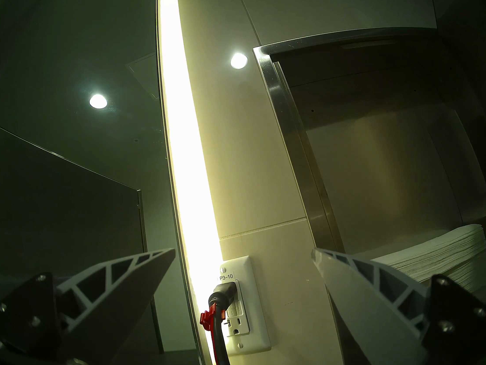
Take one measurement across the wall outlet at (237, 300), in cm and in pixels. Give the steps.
True span ≈ 12.1 cm
Edges: (228, 260), (250, 353)
Span in pixels = sqrt((250 - 228)^2 + (353 - 260)^2) = 96 px
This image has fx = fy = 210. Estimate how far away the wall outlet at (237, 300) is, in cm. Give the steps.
Distance from the camera = focal length * true span / span in pixels = 210 * 12.1 / 96 = 26.5 cm
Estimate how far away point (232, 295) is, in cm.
25.0
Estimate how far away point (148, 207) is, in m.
1.473
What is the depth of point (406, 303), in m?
0.063
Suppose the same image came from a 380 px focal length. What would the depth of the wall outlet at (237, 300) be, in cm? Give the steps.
Distance from the camera = focal length * true span / span in pixels = 380 * 12.1 / 96 = 47.9 cm
